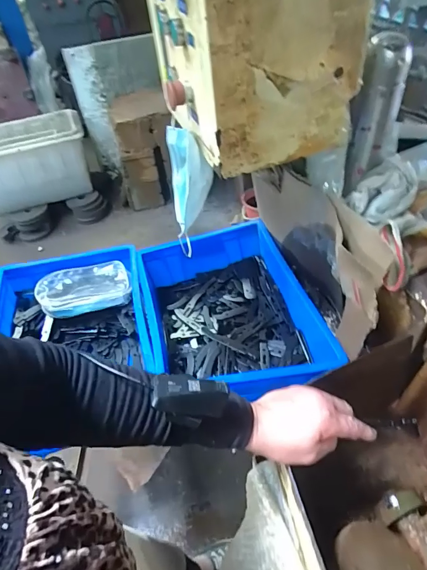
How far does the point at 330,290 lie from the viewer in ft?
2.427

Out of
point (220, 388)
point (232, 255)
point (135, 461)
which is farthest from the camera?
point (135, 461)

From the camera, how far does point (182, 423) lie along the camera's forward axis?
1.184ft

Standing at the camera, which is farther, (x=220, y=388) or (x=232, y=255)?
(x=232, y=255)

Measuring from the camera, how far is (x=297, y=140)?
0.514 metres

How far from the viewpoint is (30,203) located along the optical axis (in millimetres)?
2149

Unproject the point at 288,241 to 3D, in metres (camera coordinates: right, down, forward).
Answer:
(0.154, -0.090, 0.775)

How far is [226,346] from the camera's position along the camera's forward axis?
0.723 m

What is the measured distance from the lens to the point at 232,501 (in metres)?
1.133

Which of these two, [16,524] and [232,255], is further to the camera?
[232,255]

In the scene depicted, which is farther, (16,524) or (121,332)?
(121,332)

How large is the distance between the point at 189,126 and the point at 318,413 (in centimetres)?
42.5

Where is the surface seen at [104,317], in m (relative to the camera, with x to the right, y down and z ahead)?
(-0.238, 0.072, 0.826)

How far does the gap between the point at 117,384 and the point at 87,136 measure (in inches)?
98.55

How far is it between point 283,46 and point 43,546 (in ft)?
1.623

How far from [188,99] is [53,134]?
171.9cm

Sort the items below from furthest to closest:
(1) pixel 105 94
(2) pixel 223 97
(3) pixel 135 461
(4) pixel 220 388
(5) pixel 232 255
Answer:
(1) pixel 105 94 → (3) pixel 135 461 → (5) pixel 232 255 → (2) pixel 223 97 → (4) pixel 220 388

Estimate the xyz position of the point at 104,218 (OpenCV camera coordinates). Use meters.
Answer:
(-0.650, -0.399, 2.269)

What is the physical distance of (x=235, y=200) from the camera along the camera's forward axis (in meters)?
2.055

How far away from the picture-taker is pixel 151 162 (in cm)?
205.7

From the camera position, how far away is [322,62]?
459 mm

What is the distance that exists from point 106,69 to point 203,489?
205.4cm

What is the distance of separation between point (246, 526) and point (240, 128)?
55.1 centimetres
